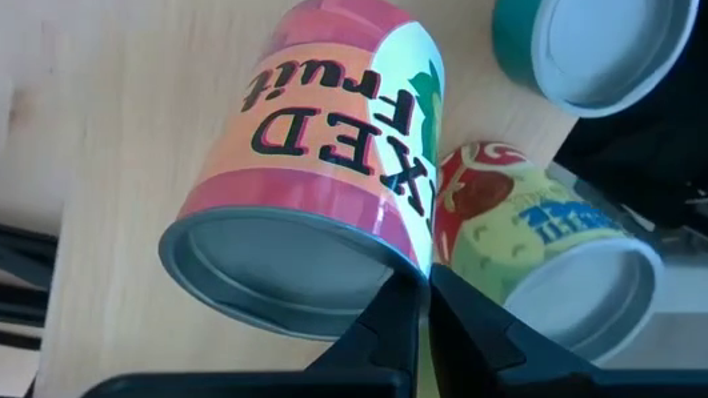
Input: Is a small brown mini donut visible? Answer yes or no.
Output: no
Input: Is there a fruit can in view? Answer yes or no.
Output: yes
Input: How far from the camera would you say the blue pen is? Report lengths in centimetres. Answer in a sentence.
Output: I can't answer that: there isn't a blue pen in the photo.
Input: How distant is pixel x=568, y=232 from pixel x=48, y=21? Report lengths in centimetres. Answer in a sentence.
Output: The Euclidean distance from pixel x=48, y=21 to pixel x=568, y=232 measures 30.9 centimeters.
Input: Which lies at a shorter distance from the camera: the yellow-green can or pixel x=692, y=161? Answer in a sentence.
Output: Of the yellow-green can and pixel x=692, y=161, the shallower in depth is the yellow-green can.
